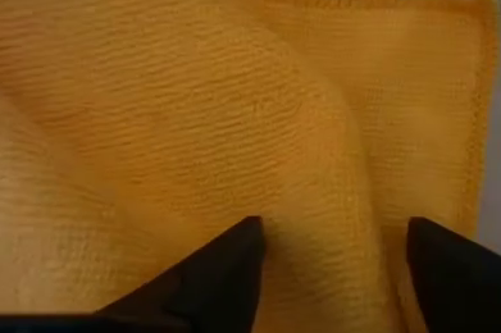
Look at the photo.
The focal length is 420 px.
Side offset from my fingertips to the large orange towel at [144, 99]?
5.5cm to the left, more or less.
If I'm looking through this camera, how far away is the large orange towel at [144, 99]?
Roughly 11.5cm.
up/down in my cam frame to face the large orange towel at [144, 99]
The answer is up.
